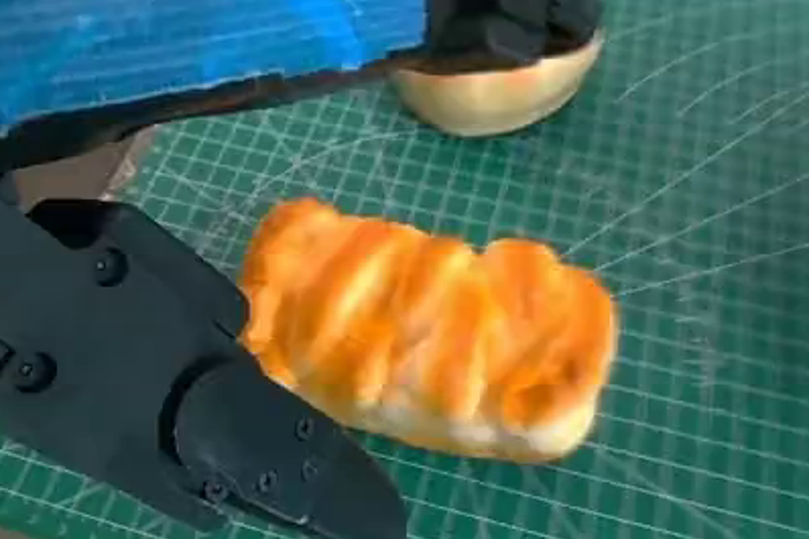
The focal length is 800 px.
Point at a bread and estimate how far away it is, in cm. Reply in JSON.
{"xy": [427, 342], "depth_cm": 21.2}
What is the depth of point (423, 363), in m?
0.210
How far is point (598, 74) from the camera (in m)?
0.322
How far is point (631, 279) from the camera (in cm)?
26.8
